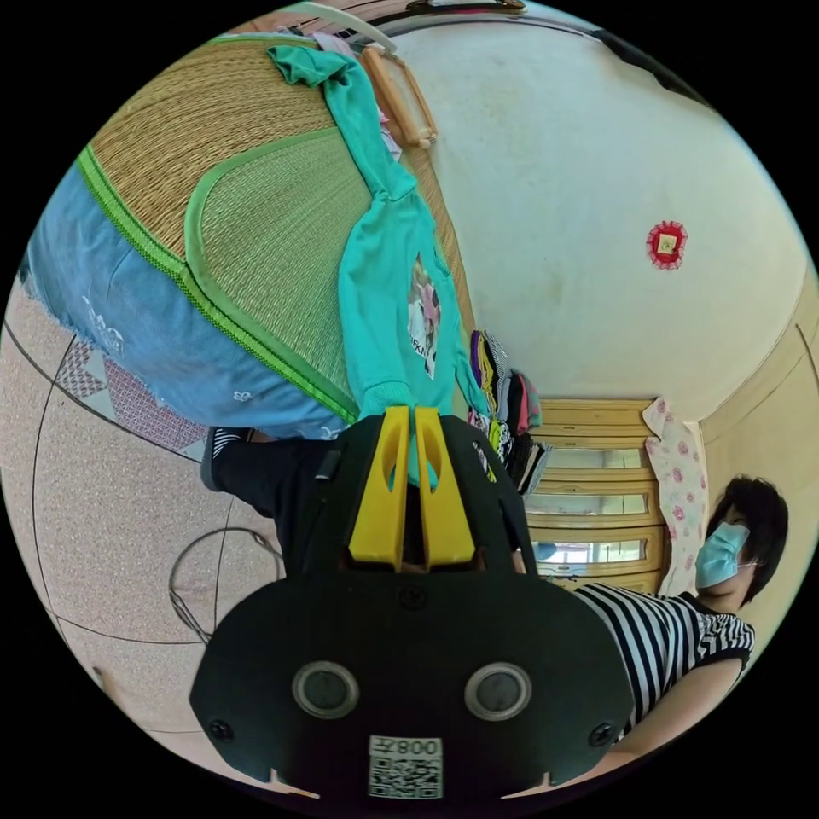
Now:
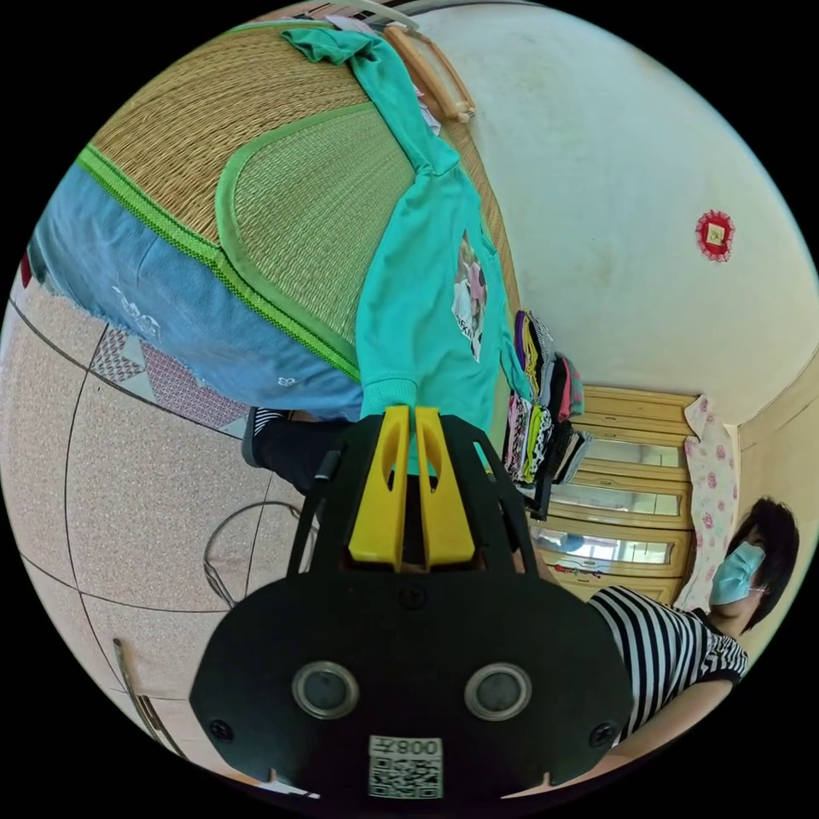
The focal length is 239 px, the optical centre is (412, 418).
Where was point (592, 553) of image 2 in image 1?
[566, 558]
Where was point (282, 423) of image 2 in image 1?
[240, 445]
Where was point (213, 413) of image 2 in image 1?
[172, 434]
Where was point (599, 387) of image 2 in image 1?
[555, 400]
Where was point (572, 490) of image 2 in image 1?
[538, 499]
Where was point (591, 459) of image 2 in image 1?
[553, 468]
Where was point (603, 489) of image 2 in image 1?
[569, 496]
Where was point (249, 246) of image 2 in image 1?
[211, 263]
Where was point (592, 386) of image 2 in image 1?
[548, 399]
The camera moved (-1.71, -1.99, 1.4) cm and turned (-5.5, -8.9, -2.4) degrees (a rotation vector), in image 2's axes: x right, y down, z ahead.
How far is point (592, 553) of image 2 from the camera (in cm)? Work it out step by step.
Match in image 1: (566, 558)
Lens distortion: too large to triangulate
Depth ≈ 178.3 cm
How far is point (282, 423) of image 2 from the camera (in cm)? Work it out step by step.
Match in image 1: (240, 445)
Lens distortion: too large to triangulate
Depth ≈ 73.0 cm
